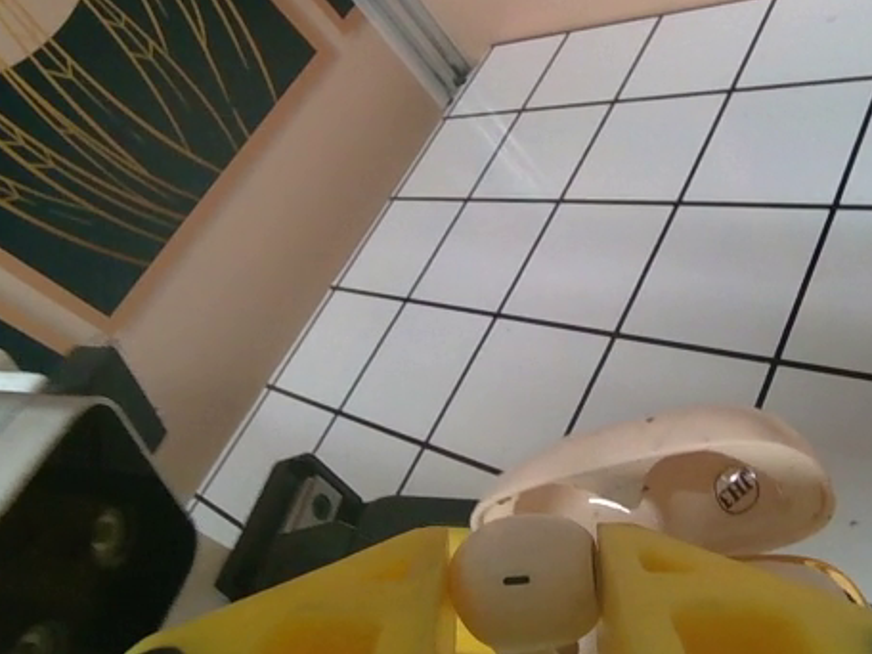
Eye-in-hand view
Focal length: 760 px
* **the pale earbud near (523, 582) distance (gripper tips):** 0.6 centimetres
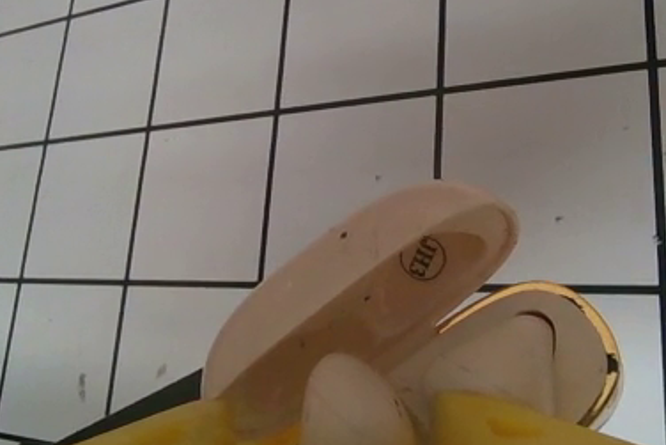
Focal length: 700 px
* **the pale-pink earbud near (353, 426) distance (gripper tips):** 0.3 centimetres
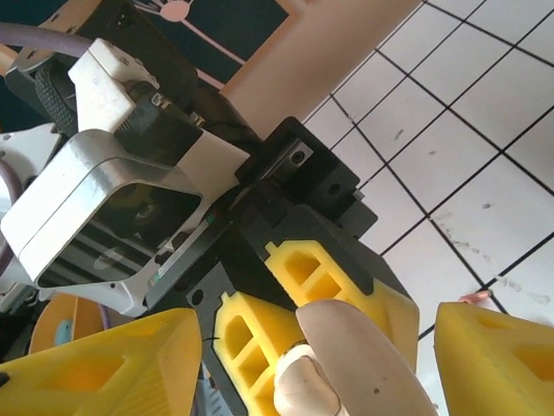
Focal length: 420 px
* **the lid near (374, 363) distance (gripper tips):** 1.7 centimetres
